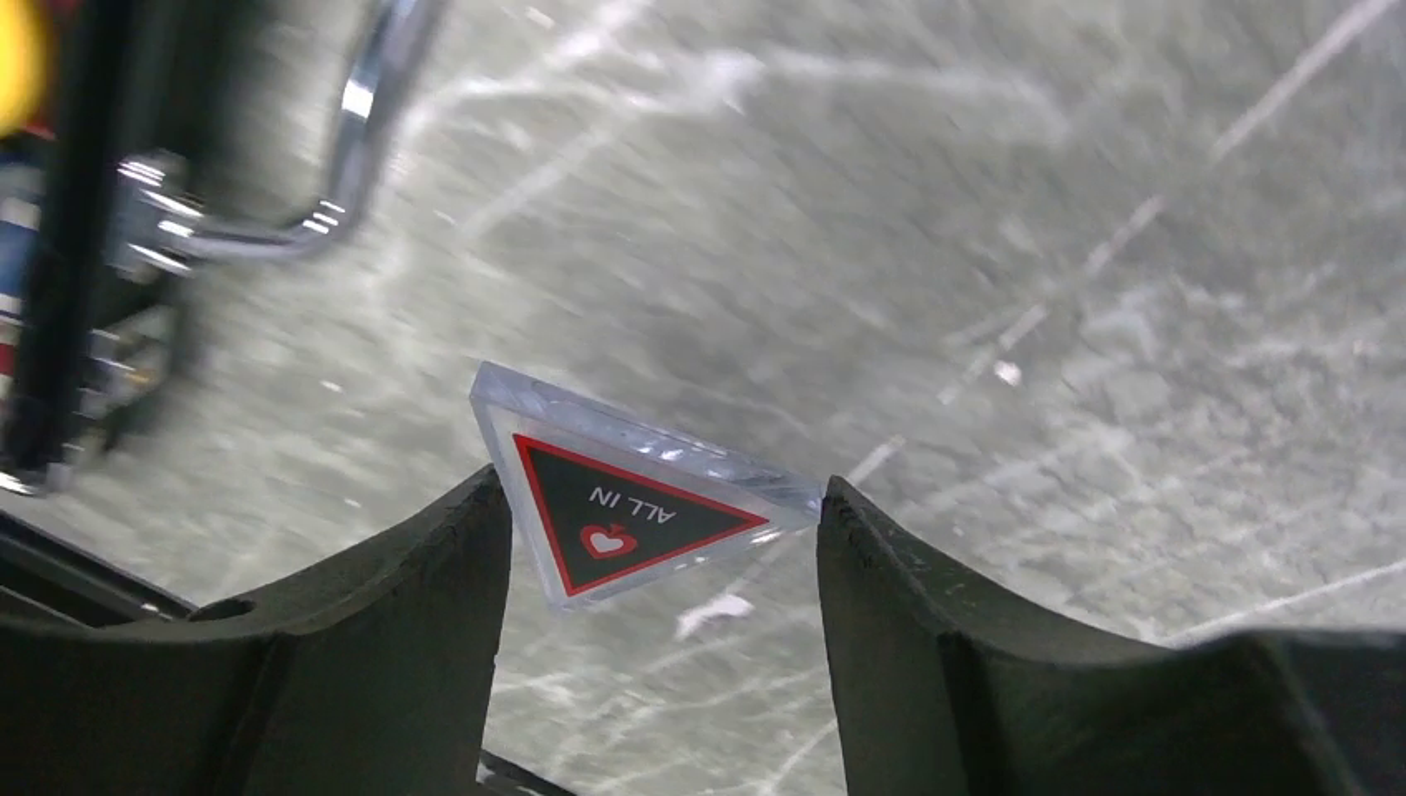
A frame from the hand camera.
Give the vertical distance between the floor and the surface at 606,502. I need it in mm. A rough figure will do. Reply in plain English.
It's 82 mm up.
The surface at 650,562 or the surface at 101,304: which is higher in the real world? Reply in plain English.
The surface at 650,562 is higher.
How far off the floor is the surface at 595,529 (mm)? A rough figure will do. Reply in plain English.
It's 82 mm up.
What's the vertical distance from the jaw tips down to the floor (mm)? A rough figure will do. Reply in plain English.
I'd estimate 74 mm.
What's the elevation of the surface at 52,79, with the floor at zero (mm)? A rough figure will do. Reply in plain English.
It's 39 mm up.
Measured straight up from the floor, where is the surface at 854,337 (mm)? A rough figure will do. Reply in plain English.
It's 0 mm up.
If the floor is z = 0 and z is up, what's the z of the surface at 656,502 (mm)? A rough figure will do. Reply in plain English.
It's 82 mm up.
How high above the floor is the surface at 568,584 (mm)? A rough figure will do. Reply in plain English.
Its height is 81 mm.
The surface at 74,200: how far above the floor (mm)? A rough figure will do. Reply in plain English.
It's 39 mm up.
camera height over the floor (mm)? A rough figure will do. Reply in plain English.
The camera is at 198 mm.
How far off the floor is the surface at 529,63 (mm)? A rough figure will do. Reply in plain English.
It's 0 mm up.
